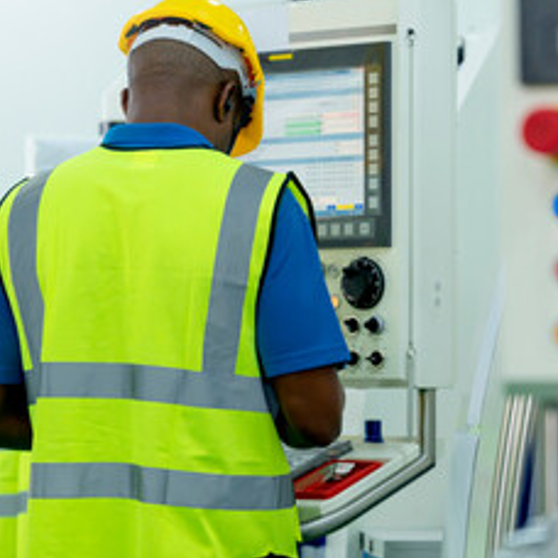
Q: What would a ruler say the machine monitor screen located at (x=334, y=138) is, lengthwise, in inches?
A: approximately 12.2 inches
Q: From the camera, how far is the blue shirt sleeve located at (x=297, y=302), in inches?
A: approximately 118.9 inches
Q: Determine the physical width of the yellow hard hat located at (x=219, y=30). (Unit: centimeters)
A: approximately 23.2 centimeters
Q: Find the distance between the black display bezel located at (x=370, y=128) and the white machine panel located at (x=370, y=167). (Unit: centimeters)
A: approximately 6.0 centimeters
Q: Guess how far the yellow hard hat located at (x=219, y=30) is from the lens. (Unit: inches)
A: approximately 126.6 inches
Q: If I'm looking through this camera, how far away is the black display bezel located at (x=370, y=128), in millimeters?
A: approximately 3540 millimeters
